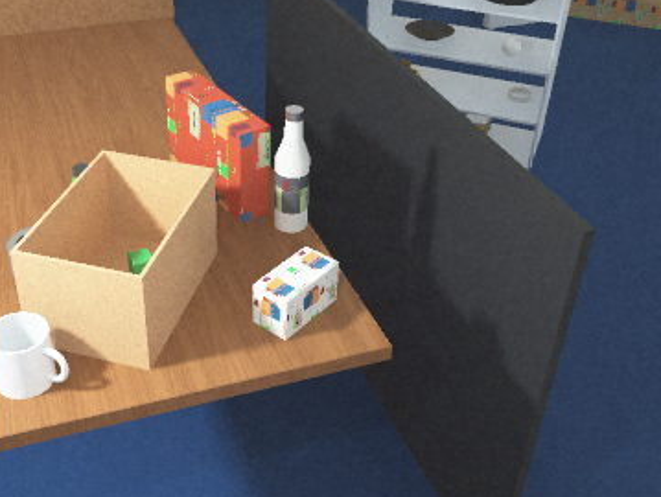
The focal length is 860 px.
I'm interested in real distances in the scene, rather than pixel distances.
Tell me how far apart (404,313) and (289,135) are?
2.234 feet

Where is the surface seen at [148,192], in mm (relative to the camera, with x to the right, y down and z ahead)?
(-307, -95, 1422)

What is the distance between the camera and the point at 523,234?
1462 mm

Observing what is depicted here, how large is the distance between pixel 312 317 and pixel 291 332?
0.167 ft

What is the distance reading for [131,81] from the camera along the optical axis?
1.998 m

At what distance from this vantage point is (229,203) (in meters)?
1.558

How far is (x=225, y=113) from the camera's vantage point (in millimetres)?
1499

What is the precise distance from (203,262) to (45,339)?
327 millimetres

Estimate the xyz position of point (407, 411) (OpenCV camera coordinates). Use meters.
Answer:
(0.180, 0.383, 2.064)

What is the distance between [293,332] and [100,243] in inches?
15.32

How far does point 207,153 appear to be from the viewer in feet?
5.142

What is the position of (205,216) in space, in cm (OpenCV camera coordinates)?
(-20.1, -5.2, 136.5)

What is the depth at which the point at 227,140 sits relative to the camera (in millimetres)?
1483

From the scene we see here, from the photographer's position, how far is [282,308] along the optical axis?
4.169 ft

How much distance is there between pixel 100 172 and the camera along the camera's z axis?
1394 mm

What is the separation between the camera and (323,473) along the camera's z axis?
202.2 centimetres

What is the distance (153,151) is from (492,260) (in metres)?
0.709
